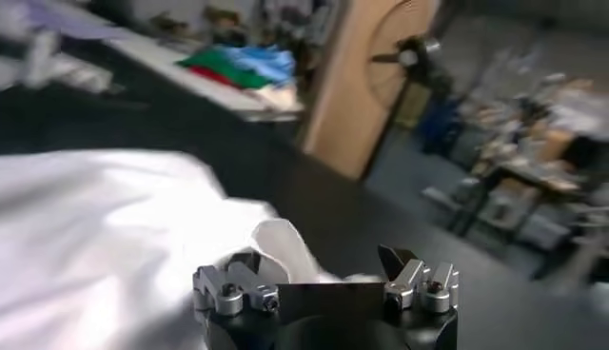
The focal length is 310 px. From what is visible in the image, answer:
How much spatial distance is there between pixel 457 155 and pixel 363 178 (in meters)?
5.003

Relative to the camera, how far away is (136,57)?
860mm

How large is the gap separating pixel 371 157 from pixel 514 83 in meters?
6.426

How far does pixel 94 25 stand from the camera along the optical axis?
40.08 inches

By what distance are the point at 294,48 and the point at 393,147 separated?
85.73 inches

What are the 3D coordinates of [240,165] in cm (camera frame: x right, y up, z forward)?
(-9.7, 2.3, 46.3)

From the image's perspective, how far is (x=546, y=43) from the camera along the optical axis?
5916 mm

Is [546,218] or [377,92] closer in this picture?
[377,92]

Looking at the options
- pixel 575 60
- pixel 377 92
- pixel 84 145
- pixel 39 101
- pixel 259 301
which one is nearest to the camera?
pixel 259 301

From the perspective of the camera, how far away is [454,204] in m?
3.513

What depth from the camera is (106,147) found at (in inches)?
14.71

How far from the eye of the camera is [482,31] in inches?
251.45

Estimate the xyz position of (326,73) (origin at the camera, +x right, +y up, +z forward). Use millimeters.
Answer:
(69, 355, 1043)

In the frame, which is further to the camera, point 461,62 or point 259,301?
point 461,62

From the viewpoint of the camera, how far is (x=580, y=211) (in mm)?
1196

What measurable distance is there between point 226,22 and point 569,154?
13.658 feet

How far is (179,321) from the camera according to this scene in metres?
0.197

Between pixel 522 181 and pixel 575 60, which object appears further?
pixel 575 60

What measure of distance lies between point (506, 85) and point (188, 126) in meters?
7.424

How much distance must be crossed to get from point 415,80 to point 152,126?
1.139 metres

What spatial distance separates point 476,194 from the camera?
11.508ft

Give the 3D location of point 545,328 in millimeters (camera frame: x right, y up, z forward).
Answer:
(271, -168, 351)

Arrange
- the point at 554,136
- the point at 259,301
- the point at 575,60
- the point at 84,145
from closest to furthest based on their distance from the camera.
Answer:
the point at 259,301 → the point at 84,145 → the point at 554,136 → the point at 575,60
